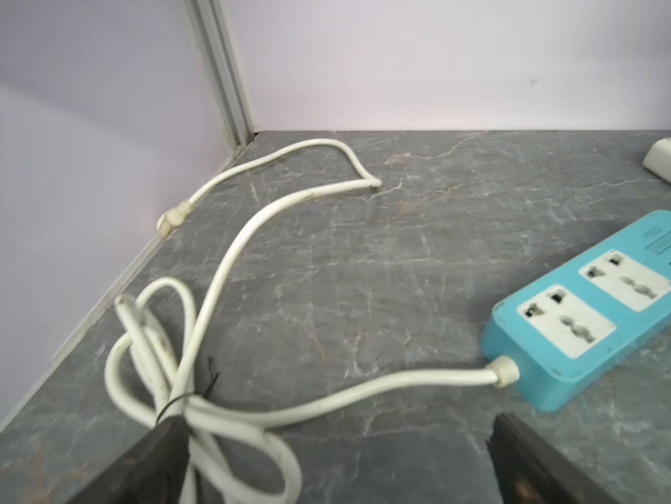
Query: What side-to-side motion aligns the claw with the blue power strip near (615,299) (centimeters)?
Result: right by 15.6 cm
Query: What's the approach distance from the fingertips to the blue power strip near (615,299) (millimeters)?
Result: approximately 81 mm
